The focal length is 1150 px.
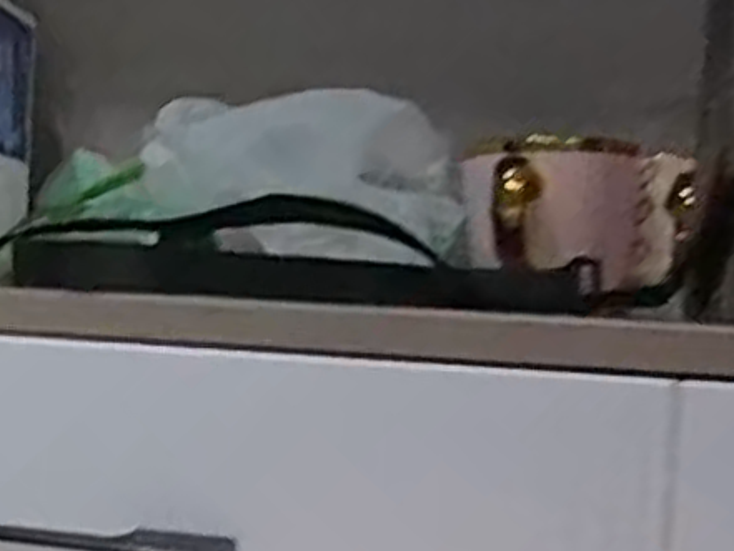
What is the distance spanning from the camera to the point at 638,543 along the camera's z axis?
1.426 feet

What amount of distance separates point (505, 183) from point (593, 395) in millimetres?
164

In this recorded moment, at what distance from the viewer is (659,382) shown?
42.9cm

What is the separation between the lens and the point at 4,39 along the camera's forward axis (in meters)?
0.649

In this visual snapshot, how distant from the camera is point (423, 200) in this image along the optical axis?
0.603m

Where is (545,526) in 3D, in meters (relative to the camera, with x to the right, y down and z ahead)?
(0.065, 0.093, 0.433)

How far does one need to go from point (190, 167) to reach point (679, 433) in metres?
0.278

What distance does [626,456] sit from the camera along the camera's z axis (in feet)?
1.426

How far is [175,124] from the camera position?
0.594m

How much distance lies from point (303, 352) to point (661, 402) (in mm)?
131

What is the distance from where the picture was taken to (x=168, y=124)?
59.6cm

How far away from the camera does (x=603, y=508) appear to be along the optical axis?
1.426 feet

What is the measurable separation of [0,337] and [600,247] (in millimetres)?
309

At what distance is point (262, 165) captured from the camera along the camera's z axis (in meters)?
0.588

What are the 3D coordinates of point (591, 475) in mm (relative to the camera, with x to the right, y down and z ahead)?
(81, 74, 434)

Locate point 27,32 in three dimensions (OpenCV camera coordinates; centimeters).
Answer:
(-20.6, -14.7, 68.5)
